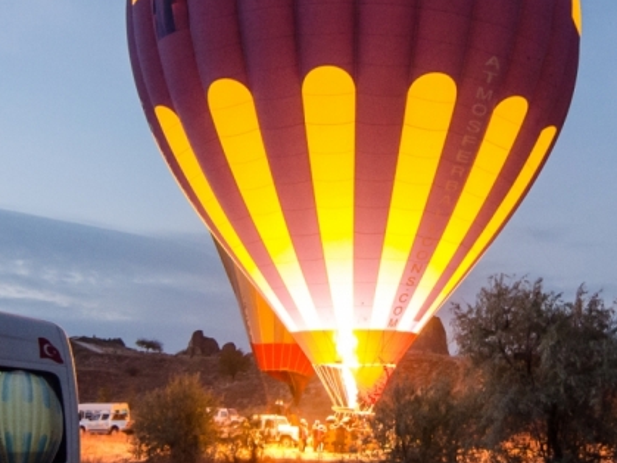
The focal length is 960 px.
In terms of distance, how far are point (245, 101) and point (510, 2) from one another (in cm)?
606

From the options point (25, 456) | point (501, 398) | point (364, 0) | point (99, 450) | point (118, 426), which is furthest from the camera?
point (118, 426)

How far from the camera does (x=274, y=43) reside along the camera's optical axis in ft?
66.1

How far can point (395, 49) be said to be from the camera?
19.9m

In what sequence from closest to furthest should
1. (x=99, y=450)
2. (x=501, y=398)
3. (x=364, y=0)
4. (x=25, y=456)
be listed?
(x=25, y=456), (x=501, y=398), (x=364, y=0), (x=99, y=450)

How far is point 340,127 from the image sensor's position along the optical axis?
2036 centimetres

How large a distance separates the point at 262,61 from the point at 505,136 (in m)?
5.59

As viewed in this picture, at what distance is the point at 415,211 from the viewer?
20.8 meters

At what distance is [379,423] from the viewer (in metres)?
15.1

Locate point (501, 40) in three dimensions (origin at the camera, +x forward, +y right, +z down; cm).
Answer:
(2038, 414, -410)

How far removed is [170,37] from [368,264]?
657cm

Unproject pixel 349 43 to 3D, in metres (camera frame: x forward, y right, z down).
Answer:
(19.96, 0.86, -3.89)

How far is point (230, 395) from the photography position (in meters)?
55.8

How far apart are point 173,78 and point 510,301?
10.4 metres

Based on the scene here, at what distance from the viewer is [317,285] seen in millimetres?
21316

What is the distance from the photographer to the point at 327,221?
20.9m

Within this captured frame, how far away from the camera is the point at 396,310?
21154mm

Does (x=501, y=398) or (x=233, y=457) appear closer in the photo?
(x=501, y=398)

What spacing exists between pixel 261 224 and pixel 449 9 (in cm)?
622

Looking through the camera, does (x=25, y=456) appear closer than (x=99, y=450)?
Yes

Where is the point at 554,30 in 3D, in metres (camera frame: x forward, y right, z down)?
(21.45, 5.58, -4.57)

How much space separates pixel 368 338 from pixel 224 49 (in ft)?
22.7

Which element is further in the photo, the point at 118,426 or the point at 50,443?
the point at 118,426
